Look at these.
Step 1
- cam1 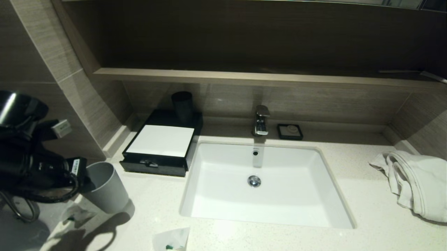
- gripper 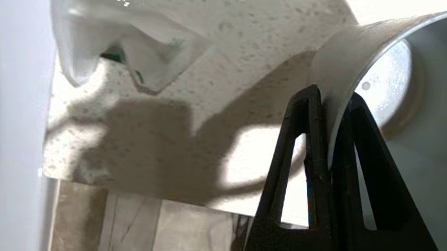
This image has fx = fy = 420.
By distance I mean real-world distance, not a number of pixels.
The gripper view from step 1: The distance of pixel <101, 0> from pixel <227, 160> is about 5 inches.
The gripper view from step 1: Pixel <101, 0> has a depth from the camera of 10 inches.
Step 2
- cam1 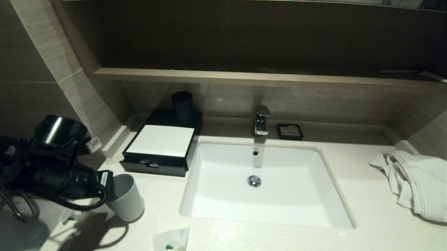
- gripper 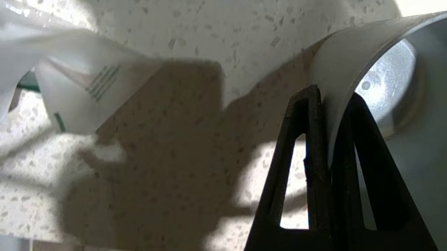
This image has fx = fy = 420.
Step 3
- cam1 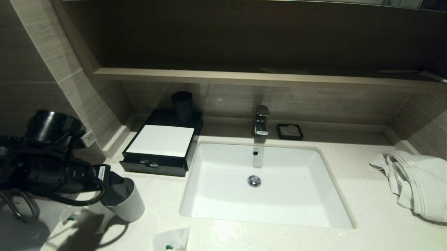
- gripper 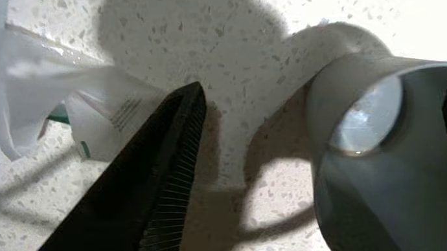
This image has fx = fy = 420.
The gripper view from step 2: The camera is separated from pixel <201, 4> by 8 inches.
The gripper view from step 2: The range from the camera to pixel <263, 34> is 8 inches.
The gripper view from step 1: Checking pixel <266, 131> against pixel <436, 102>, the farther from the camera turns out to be pixel <266, 131>.
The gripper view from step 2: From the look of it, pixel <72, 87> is 8 inches from the camera.
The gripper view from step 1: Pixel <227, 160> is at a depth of 11 inches.
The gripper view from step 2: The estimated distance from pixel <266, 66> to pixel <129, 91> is 3 inches.
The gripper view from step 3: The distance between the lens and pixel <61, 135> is 10 inches.
